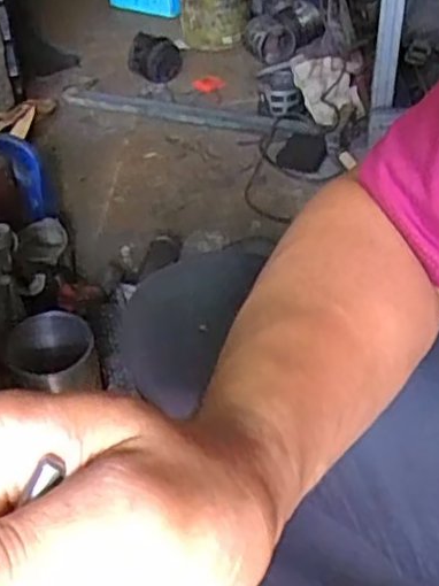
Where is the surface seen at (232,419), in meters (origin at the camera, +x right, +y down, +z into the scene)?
(0.004, 0.039, 0.234)

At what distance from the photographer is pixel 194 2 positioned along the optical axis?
5.156 ft

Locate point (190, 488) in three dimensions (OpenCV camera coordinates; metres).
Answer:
(-0.007, 0.046, 0.180)

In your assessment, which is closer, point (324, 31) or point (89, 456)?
point (89, 456)

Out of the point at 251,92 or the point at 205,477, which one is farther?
the point at 251,92

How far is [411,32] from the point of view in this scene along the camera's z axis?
118.2 centimetres

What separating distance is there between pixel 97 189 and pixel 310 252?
1.003 meters

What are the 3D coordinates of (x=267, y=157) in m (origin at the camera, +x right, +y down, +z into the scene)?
(0.086, -0.244, 1.340)

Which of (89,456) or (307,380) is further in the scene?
(307,380)

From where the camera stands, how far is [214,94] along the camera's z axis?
1.508m

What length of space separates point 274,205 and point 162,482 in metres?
1.102

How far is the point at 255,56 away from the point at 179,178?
15.83 inches

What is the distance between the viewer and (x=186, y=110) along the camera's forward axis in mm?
1457

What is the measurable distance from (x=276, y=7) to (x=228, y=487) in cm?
171.7

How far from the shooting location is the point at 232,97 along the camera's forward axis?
1506mm

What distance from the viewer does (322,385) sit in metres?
0.275

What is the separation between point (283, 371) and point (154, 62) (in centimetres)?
139.4

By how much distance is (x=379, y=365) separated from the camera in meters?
0.322

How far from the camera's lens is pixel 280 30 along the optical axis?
1.552 meters

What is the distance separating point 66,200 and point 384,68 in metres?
0.572

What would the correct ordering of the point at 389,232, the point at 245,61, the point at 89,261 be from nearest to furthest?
the point at 389,232, the point at 89,261, the point at 245,61

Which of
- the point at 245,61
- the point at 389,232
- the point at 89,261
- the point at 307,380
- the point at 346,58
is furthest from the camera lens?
the point at 245,61

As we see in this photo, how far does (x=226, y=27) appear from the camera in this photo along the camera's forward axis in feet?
5.382
